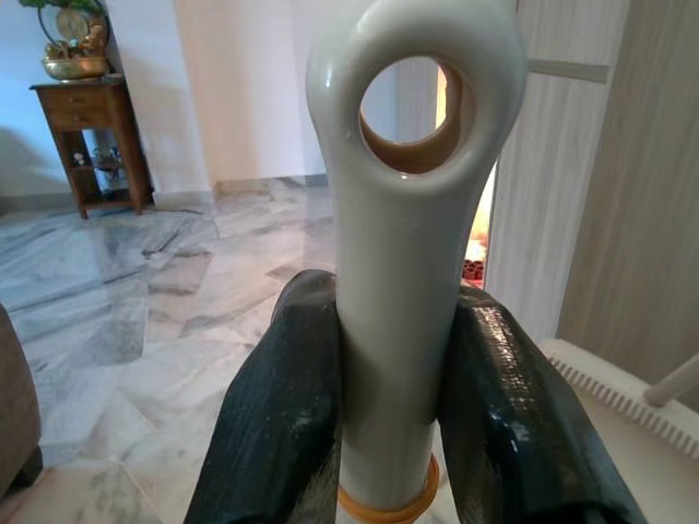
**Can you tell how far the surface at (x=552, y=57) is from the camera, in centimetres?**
Roughly 85.1cm.

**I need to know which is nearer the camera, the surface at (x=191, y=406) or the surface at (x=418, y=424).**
The surface at (x=418, y=424).

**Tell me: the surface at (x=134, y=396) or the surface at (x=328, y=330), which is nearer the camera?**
The surface at (x=328, y=330).

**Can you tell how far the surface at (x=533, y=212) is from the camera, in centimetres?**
Roughly 95.4cm.

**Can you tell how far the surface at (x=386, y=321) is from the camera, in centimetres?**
Roughly 7.0cm.

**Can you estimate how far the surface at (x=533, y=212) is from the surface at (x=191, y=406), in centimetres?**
Roughly 95.1cm.

